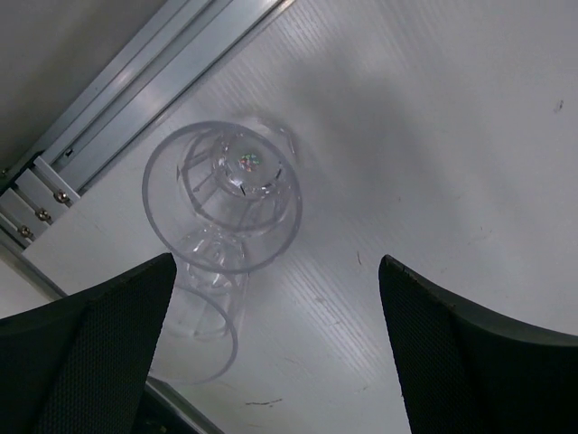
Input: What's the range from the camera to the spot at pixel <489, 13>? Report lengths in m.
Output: approximately 0.210 metres
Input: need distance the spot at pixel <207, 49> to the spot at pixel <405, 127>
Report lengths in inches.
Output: approximately 5.7 inches
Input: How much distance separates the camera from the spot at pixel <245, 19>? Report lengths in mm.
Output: approximately 228 millimetres
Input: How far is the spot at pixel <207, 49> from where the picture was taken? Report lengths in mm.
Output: approximately 237 millimetres
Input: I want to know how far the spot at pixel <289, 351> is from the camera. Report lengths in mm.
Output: approximately 332 millimetres
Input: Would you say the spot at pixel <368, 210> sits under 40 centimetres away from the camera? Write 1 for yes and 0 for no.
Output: 1
